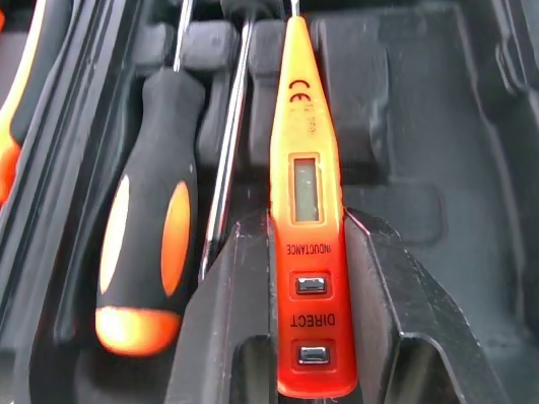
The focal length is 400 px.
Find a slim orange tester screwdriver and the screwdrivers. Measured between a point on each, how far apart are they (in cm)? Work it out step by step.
Slim orange tester screwdriver: pixel (306, 201), depth ≈ 9.0 cm
Screwdrivers: pixel (147, 251), depth ≈ 10.7 cm
Gap across the image ≈ 4.3 cm
Depth gap = 10.7 - 9.0 = 1.7 cm
Distance = √(gap across the image² + depth gap²) = √(4.3² + 1.7²) = 4.6 cm
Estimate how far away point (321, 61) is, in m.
0.128
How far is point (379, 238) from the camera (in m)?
0.077
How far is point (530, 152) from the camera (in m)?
0.109
